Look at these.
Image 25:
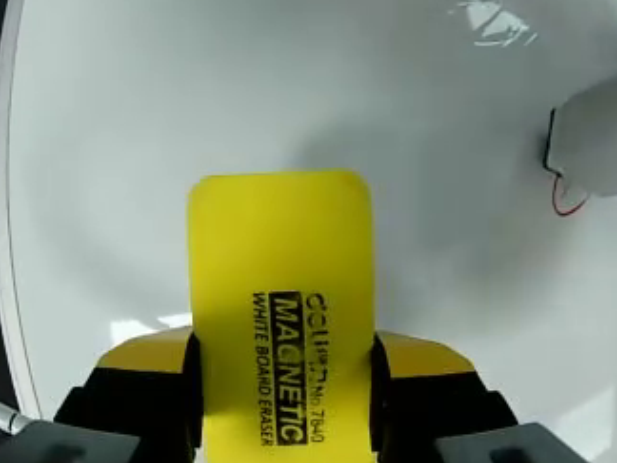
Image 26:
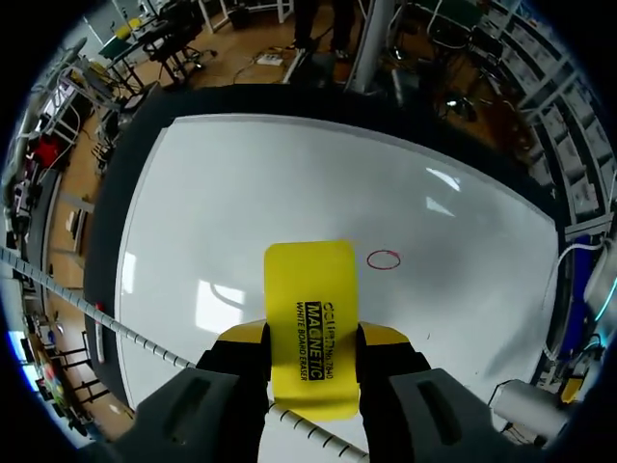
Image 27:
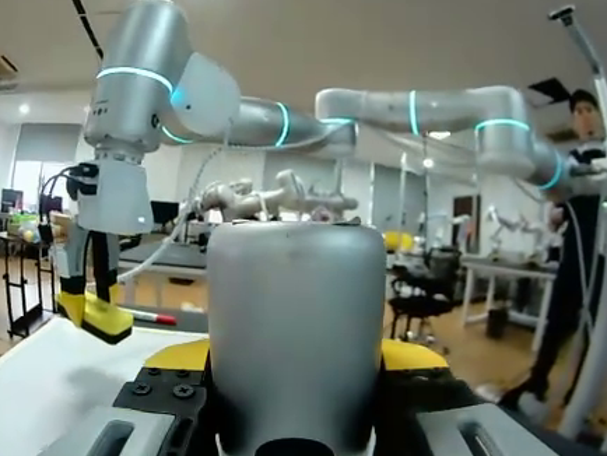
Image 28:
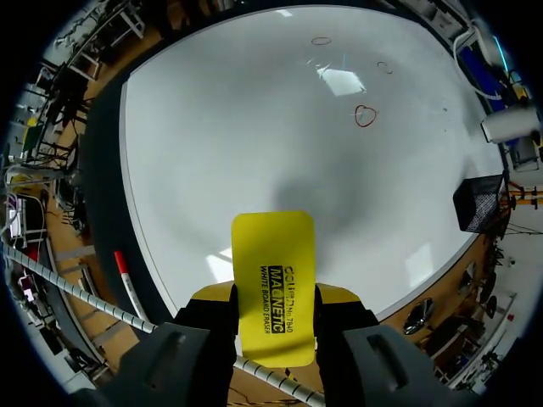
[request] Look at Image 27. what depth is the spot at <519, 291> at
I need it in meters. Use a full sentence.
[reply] The spot at <519, 291> has a depth from the camera of 2.94 m.
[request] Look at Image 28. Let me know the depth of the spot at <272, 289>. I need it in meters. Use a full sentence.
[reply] The depth of the spot at <272, 289> is 0.09 m.
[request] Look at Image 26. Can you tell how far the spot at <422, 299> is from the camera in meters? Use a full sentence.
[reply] The distance from the camera to the spot at <422, 299> comes out to 0.20 m.
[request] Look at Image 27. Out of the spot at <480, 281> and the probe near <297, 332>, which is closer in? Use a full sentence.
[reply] Of the probe near <297, 332> and the spot at <480, 281>, the one nearer the lens is the probe near <297, 332>.
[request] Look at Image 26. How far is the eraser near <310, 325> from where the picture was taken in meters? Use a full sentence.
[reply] Seen from the camera, the eraser near <310, 325> lies at a depth of 0.09 m.
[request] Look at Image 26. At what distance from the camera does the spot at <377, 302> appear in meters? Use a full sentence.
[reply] By my estimate, the spot at <377, 302> is 0.20 m from the camera.
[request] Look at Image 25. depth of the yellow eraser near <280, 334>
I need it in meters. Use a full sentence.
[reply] Measured from the camera, the yellow eraser near <280, 334> is 0.10 m away.
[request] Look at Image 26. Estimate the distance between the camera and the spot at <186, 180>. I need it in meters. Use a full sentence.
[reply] The distance from the camera to the spot at <186, 180> comes out to 0.23 m.
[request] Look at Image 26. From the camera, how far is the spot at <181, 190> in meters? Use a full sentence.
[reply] The z-distance from the camera to the spot at <181, 190> is 0.22 m.
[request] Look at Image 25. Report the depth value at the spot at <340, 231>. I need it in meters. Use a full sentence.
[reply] Looking through the camera, the spot at <340, 231> is about 0.10 m away.
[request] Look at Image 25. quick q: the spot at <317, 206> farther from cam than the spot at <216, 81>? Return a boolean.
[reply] False
